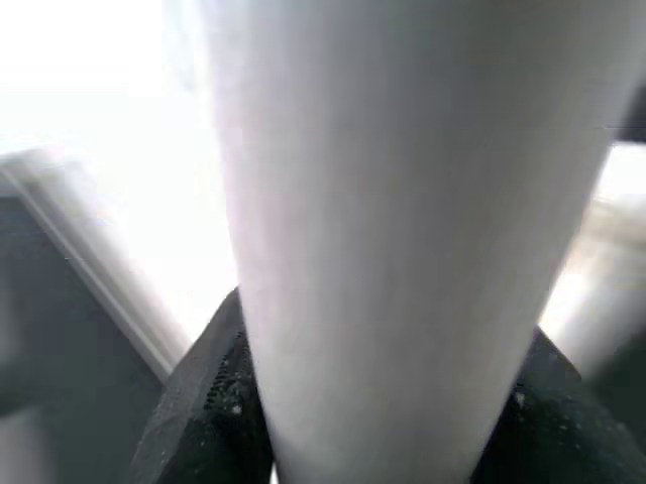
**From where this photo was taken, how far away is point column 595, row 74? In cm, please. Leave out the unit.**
4.3

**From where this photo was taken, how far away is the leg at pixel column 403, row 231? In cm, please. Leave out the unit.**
5.2

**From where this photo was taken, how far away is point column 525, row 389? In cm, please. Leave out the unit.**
6.1

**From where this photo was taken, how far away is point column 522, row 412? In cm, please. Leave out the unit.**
6.1

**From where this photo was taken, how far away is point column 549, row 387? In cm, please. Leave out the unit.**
6.2

